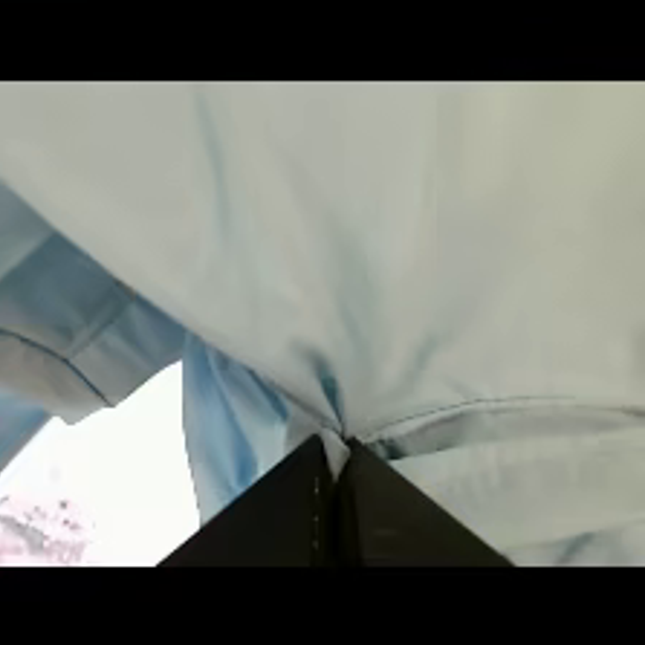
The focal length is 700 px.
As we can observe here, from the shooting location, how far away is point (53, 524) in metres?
0.25

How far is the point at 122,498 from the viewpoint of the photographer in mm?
257

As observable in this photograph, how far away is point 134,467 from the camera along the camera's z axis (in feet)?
0.84

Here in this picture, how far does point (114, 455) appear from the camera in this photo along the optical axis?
25.5cm

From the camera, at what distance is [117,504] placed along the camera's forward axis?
257mm

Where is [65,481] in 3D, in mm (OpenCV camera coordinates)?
(-95, 59, 253)

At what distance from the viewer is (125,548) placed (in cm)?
25.8

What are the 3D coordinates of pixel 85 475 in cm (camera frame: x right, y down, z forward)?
(-8.8, 5.7, 25.4)

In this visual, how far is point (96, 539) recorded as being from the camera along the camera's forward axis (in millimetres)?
256

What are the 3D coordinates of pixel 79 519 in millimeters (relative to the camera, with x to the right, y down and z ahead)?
(-91, 73, 255)

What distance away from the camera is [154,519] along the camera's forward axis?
0.26 metres

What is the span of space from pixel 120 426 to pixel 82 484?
2.6cm

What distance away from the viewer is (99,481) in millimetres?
255
